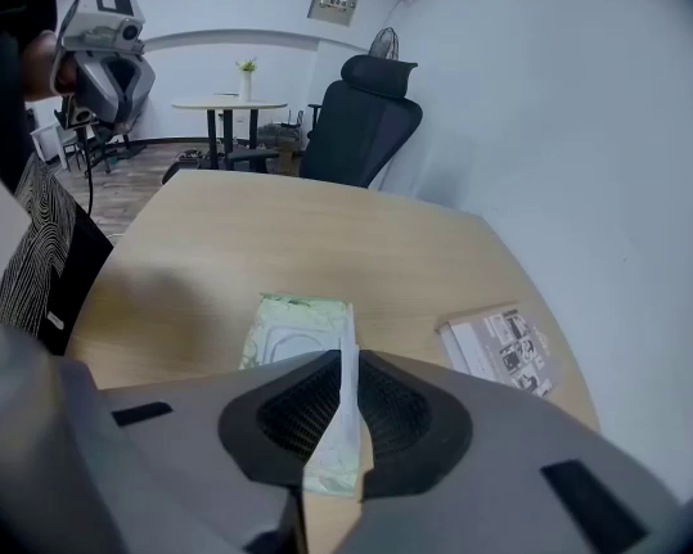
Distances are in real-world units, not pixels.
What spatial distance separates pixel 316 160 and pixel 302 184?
548 millimetres

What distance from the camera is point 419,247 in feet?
1.32

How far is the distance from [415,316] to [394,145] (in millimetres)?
647

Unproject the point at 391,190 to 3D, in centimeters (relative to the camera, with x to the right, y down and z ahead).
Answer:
(37.1, -70.7, 147.2)

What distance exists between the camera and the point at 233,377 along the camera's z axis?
69mm

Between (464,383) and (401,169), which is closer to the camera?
(464,383)

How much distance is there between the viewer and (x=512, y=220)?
543 mm

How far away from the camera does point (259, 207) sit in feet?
1.15

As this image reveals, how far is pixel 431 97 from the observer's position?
35.17 inches

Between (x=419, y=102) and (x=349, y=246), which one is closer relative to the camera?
(x=349, y=246)

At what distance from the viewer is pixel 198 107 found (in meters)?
0.77

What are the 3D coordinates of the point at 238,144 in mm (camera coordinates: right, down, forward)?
(-1387, -1640, 1942)

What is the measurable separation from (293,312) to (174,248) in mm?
242

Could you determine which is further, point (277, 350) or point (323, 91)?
point (323, 91)

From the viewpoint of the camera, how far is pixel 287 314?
0.623ft

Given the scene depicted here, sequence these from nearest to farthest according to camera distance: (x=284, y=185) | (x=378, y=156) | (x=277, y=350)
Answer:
(x=277, y=350), (x=284, y=185), (x=378, y=156)

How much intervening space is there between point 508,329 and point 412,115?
0.72 metres

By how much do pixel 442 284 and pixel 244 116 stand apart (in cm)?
277.8

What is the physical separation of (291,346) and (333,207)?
0.33 metres

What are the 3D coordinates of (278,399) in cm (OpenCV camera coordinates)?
(-2.6, 4.6, 6.6)

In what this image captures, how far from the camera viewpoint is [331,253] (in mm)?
327

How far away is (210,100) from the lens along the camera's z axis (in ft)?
2.94

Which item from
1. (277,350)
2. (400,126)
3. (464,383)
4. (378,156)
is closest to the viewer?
(464,383)
